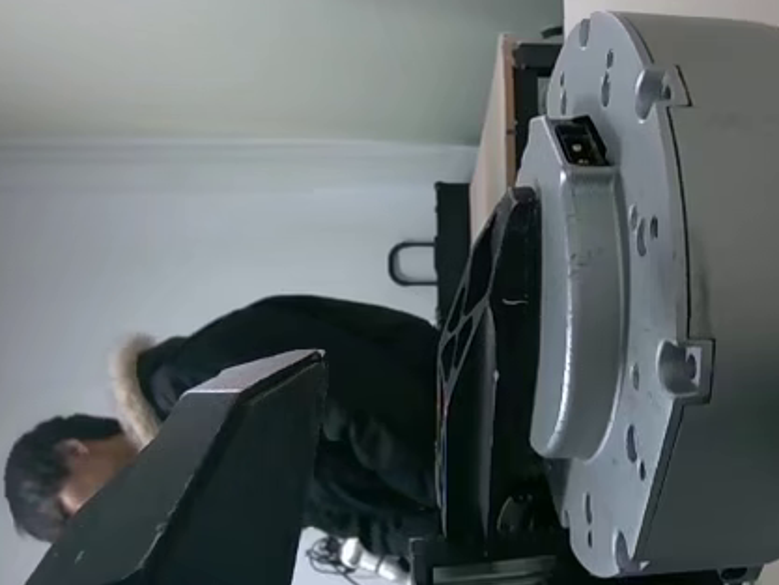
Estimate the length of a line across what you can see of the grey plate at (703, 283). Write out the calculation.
Physical size ≈ 7.4 cm
Opposite edges: (692, 19), (716, 568)
Size in pixels = √((716 − 692)² + (568 − 19)²) = 550 px
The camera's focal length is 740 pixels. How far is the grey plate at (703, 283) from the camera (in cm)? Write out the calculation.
Depth = focal length × physical size / size in pixels = 740 × 7.4 / 550 = 10.0 cm
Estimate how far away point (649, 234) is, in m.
0.088
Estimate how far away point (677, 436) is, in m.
0.084
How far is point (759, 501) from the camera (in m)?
0.091
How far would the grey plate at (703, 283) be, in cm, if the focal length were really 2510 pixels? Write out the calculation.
Depth = focal length × physical size / size in pixels = 2510 × 7.4 / 550 = 33.8 cm
